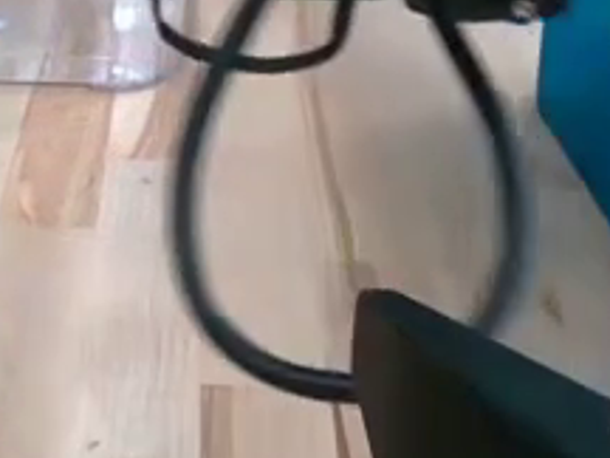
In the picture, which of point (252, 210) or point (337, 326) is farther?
point (252, 210)

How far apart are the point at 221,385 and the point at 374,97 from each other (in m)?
0.196

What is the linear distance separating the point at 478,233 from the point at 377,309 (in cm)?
29.0

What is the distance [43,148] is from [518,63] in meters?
0.247

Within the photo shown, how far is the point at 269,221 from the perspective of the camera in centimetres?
38.6

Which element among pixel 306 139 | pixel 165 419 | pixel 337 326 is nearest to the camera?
pixel 165 419

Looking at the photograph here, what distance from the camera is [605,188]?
15.85 inches

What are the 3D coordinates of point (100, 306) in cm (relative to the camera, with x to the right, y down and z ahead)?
(-7.8, 2.9, 34.0)

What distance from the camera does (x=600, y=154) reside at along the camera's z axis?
0.405 meters

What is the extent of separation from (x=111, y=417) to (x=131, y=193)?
11.9cm

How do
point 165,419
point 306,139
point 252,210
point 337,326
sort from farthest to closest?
point 306,139 → point 252,210 → point 337,326 → point 165,419

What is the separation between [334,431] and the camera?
0.311 m

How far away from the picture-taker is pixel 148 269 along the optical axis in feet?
1.173

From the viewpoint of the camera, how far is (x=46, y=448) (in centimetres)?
29.2

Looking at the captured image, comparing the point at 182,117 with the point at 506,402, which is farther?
the point at 182,117

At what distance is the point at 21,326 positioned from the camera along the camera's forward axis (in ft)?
1.078

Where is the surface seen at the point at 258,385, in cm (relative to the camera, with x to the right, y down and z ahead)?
(-1.7, 5.4, 32.1)

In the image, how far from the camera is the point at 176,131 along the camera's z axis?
430mm

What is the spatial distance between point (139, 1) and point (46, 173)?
0.097m

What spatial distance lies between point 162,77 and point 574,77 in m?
0.189

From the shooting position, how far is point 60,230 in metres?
0.370

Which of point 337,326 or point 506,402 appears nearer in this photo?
point 506,402

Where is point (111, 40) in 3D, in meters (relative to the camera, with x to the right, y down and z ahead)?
(-0.095, -0.092, 0.437)
